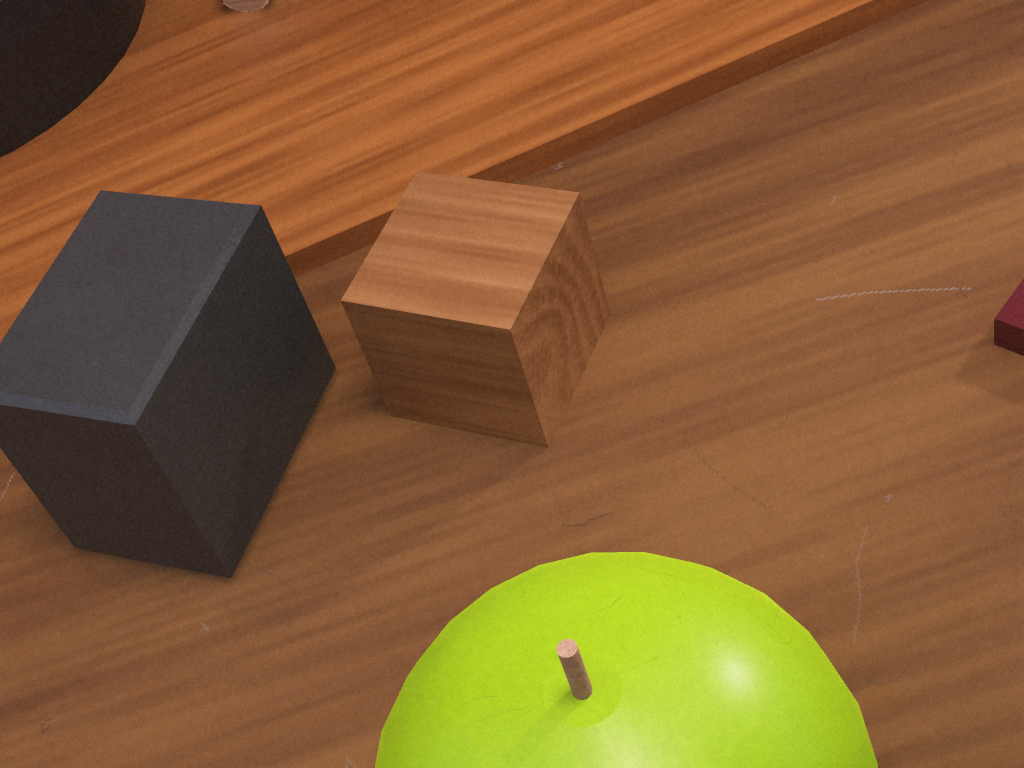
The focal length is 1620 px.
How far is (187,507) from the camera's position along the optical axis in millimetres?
280

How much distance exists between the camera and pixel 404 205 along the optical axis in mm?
303

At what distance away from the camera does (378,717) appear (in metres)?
0.273

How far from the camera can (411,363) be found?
298mm

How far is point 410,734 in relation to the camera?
0.677 ft

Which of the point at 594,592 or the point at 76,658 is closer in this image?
the point at 594,592

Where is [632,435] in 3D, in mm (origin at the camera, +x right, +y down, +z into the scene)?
(22, 10, 300)

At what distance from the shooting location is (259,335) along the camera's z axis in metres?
0.296

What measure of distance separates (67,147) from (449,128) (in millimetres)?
94

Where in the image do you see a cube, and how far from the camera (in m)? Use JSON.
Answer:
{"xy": [480, 306], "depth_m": 0.282}

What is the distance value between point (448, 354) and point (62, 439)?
0.068 metres

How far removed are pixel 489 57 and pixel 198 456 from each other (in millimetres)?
133

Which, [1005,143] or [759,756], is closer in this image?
[759,756]

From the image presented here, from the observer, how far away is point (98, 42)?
39.1 cm

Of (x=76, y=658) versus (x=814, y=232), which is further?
(x=814, y=232)

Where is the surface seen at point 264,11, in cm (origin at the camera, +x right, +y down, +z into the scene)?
(-6.1, -9.2, 40.0)

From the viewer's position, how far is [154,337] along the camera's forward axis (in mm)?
272

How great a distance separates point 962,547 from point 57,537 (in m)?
0.169
